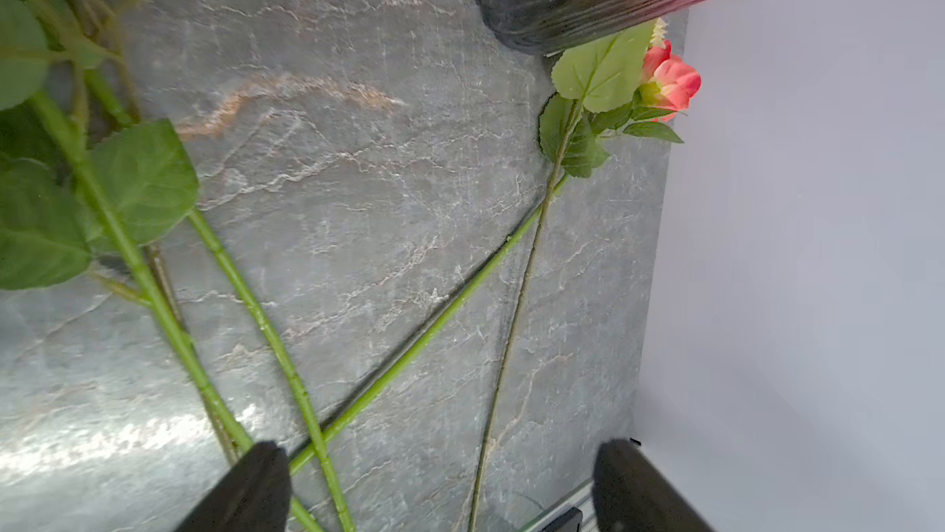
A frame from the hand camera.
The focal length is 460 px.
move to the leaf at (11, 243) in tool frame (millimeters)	109 left; 26 up; 39 forward
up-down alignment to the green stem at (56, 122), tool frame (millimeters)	48 up
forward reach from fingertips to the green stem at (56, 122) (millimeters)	66
